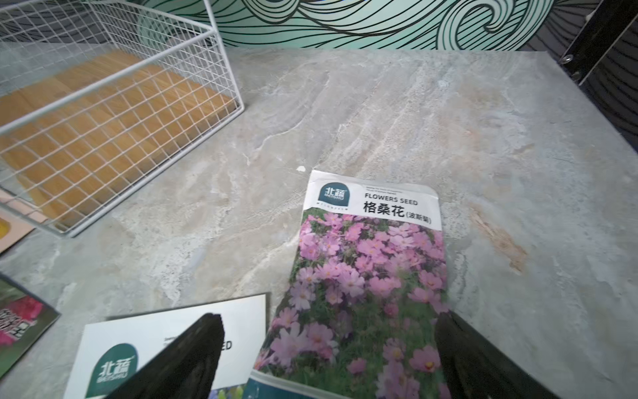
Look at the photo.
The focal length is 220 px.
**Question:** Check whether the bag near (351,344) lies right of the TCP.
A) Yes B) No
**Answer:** A

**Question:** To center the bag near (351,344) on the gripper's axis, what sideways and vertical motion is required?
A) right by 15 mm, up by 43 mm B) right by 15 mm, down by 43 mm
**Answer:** B

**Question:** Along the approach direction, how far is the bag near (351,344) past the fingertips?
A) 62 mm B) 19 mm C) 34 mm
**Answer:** B

